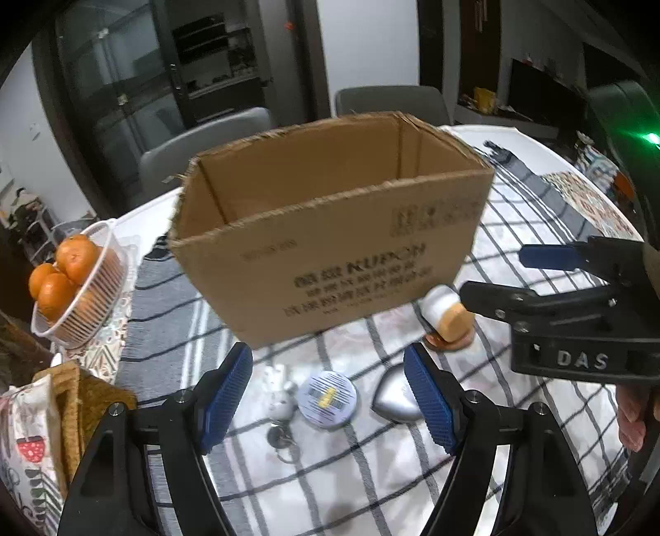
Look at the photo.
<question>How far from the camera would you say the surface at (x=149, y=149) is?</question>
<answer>104.7 centimeters</answer>
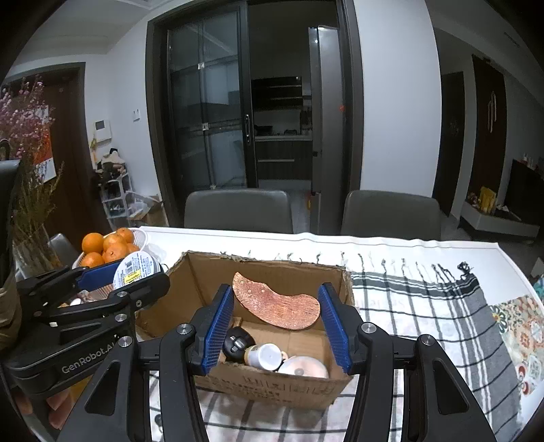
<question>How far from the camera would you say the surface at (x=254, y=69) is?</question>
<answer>255.3 centimeters</answer>
